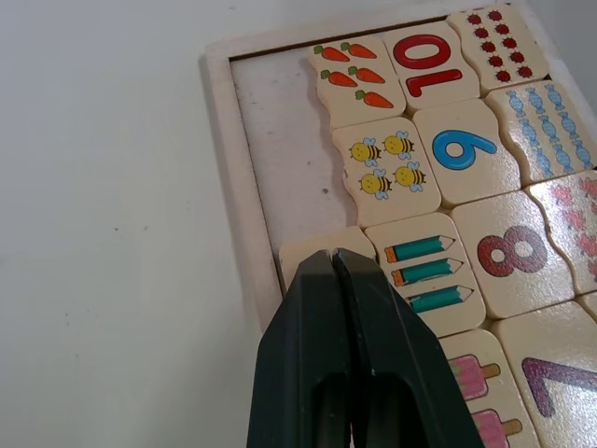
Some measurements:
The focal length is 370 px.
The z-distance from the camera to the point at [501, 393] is 9.8 cm.
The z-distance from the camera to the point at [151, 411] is 10.0 cm.
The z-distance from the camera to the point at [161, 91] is 13.2 cm.
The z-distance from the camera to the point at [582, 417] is 9.6 cm.
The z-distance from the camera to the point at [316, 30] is 13.9 cm.
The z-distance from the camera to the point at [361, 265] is 9.0 cm.
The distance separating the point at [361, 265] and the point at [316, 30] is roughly 9.8 cm.
